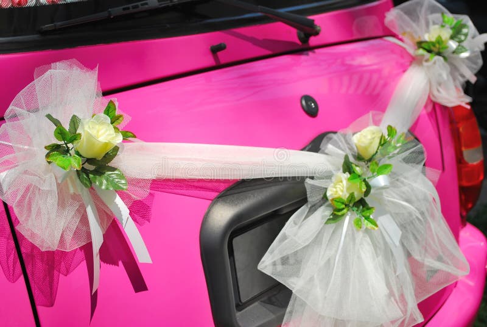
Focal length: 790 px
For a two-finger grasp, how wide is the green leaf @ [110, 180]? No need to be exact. 1 in.
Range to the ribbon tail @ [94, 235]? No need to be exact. 39 in.
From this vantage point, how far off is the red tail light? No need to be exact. 57 in.
